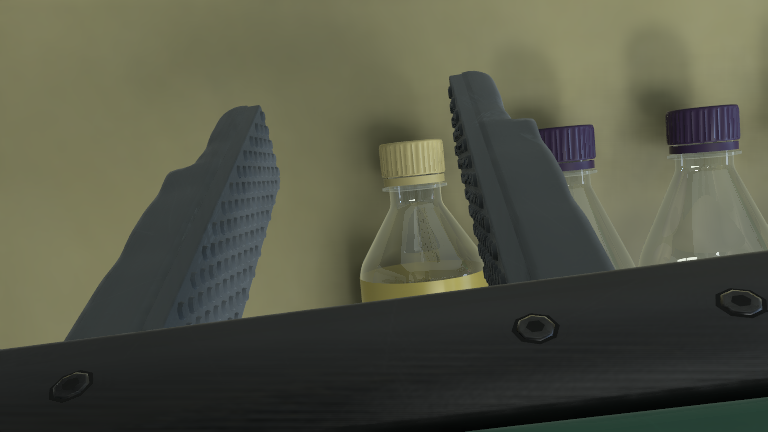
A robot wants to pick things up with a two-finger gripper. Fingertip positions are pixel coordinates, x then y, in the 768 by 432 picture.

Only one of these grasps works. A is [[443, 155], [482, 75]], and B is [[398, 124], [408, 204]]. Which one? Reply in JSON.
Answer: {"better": "B", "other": "finger_hits_object"}

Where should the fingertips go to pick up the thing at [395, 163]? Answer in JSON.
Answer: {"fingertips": [[410, 121], [414, 206]]}

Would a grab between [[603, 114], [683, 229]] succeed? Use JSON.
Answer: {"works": false, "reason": "slips"}

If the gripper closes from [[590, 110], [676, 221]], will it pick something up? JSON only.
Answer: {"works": false, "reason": "slips"}

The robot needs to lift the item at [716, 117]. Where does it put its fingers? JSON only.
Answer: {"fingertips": [[683, 87], [690, 175]]}

